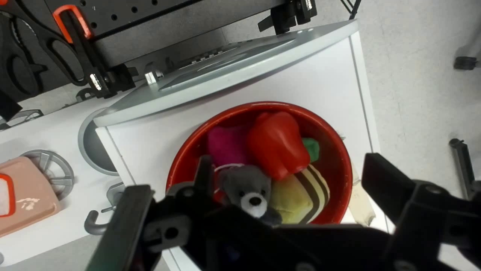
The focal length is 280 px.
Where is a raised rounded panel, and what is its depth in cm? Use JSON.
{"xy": [240, 75], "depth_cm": 20.4}
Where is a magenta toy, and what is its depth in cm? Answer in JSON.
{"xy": [227, 144], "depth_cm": 22.5}
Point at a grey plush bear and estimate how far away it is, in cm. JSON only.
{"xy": [246, 188], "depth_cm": 20.3}
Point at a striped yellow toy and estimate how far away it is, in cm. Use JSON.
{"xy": [298, 196], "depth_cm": 21.3}
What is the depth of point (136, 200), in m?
0.104
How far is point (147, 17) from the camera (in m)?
0.337
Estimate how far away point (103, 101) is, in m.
0.604
